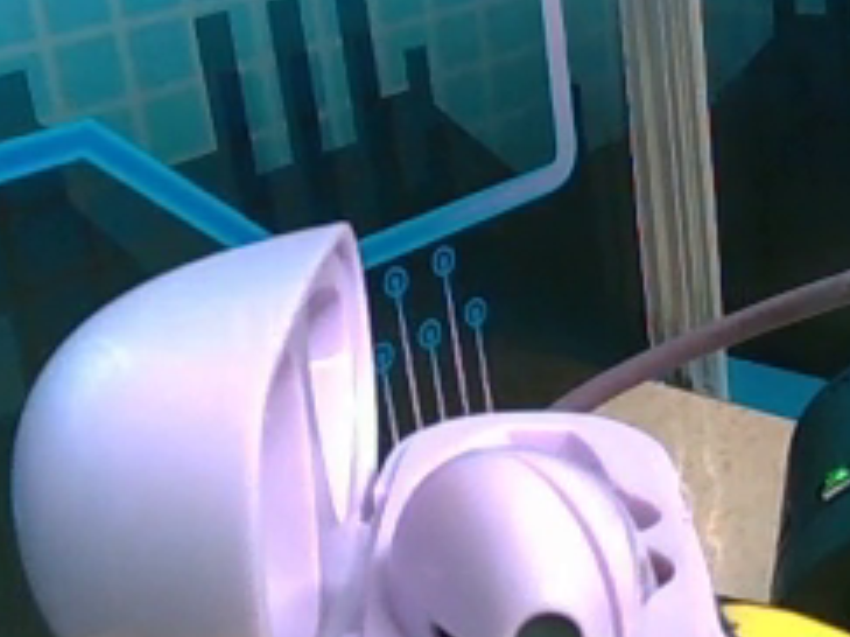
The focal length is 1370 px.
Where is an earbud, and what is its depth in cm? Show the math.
Location: (512, 575)
Opposite edges: (385, 557), (639, 608)
Span in pixels = √((639 - 385)² + (608 - 557)²) = 259 px
Physical span ≈ 1.3 cm
Depth = focal length · physical span / span in pixels = 1370 · 1.3 / 259 = 6.9 cm
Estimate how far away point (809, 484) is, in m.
0.240
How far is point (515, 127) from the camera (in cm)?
82.3
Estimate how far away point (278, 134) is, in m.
0.703
